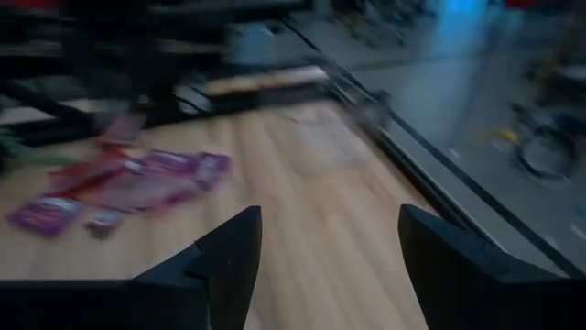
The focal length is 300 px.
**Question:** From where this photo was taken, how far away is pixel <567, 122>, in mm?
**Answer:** 1970 millimeters

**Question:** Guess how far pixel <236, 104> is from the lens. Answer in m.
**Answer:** 0.649 meters

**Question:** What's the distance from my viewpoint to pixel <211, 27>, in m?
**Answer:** 0.252 meters

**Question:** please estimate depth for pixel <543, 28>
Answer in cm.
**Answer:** 339.3 centimeters

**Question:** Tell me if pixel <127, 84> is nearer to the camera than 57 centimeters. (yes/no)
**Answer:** yes

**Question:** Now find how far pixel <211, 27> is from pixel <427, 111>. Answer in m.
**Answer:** 2.336 meters

